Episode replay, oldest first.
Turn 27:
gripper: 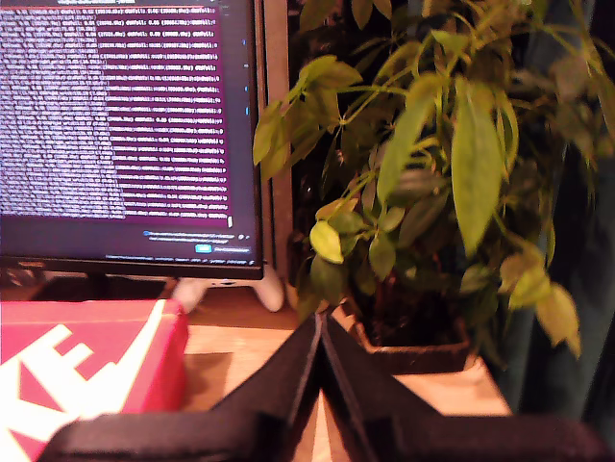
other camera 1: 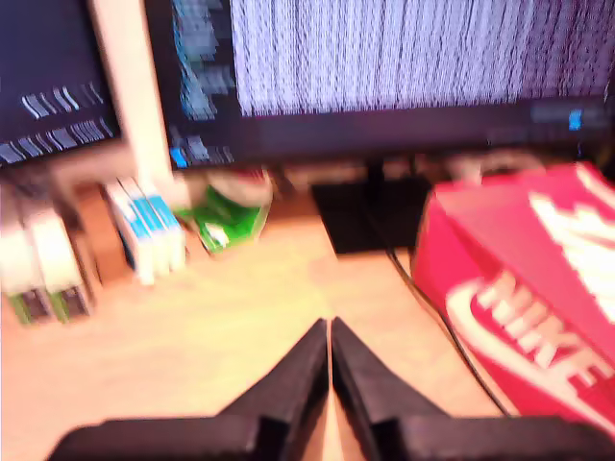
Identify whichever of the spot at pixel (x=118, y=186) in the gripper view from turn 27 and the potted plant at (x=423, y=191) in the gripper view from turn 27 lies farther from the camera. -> spot at pixel (x=118, y=186) in the gripper view from turn 27
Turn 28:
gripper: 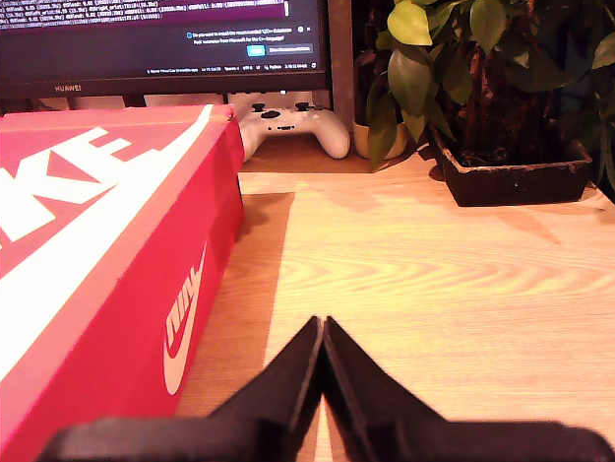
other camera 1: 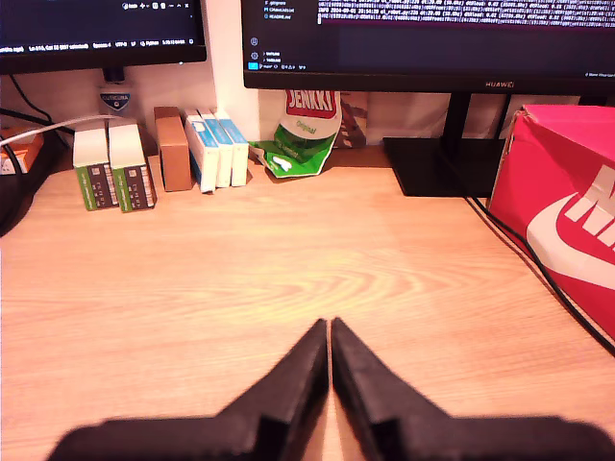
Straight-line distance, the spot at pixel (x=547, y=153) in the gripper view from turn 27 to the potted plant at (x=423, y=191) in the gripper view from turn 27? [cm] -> 15
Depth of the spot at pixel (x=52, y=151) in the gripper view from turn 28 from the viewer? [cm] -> 34
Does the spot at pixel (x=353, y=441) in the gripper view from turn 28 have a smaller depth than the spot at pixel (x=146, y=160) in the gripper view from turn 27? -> Yep
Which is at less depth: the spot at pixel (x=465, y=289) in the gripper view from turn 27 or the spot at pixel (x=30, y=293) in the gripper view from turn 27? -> spot at pixel (x=465, y=289) in the gripper view from turn 27
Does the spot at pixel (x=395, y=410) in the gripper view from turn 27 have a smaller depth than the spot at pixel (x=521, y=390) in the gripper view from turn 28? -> Yep
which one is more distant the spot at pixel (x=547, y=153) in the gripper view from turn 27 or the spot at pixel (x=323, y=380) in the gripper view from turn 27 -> spot at pixel (x=547, y=153) in the gripper view from turn 27
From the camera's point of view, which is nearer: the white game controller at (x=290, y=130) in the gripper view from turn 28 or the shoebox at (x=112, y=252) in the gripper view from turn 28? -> shoebox
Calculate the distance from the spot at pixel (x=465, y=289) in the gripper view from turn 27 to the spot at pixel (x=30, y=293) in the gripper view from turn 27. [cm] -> 64
